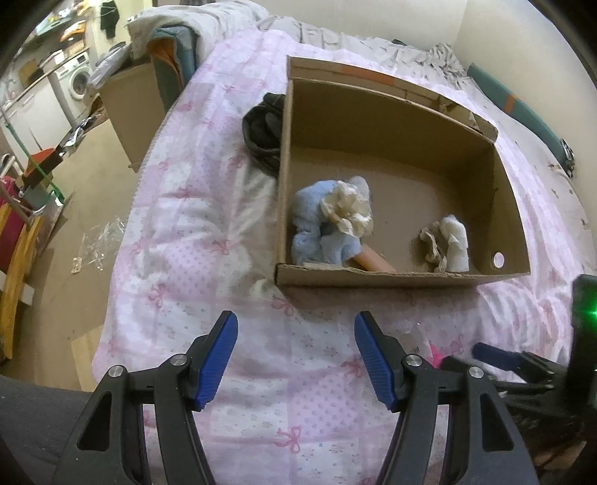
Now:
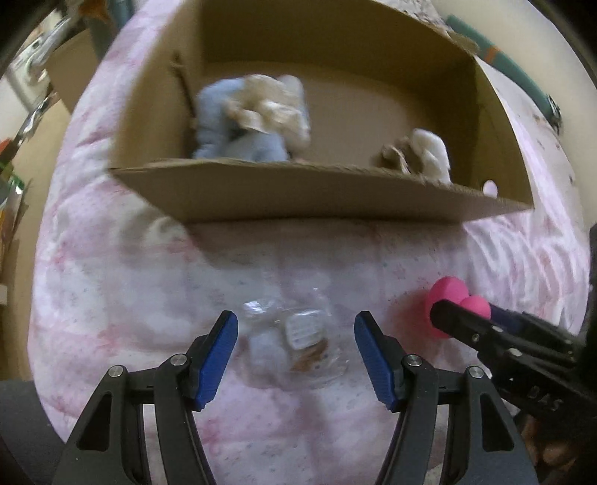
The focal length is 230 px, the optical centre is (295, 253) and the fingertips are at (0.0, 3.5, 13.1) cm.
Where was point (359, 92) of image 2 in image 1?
[405, 181]
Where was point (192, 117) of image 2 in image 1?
[292, 206]
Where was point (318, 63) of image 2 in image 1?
[377, 155]
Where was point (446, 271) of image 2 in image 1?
[460, 325]
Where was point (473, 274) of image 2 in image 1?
[481, 326]
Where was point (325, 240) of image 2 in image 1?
[379, 304]
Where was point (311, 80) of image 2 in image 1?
[373, 172]
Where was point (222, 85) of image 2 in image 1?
[319, 186]
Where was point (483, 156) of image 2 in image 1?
[494, 231]
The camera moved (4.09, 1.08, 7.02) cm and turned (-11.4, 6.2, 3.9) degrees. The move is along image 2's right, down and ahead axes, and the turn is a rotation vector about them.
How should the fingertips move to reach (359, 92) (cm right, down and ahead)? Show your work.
Same point in image 1: (405, 181)
Lens distortion: too large to triangulate
Depth ≈ 19.3 cm
Right of the camera ≈ 6.7 cm
Down from the camera ≈ -17.1 cm
Offset = (right, down, depth) − fingertips = (6.7, -17.1, 19.3) − (0.0, 3.5, 13.1) = (6.7, -20.6, 6.2) cm
Between the fingers? no
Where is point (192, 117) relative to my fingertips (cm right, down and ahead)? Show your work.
Same point in image 1: (292, 206)
Lens distortion: too large to triangulate
Depth ≈ 14.9 cm
Right of the camera ≈ -8.4 cm
Down from the camera ≈ -11.1 cm
Offset = (right, down, depth) − fingertips = (-8.4, -11.1, 14.9) − (0.0, 3.5, 13.1) = (-8.4, -14.6, 1.8) cm
Between the fingers? no
